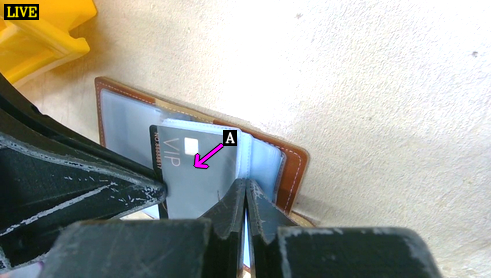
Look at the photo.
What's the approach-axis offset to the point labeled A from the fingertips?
0.5 inches

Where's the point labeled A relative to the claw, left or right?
Left

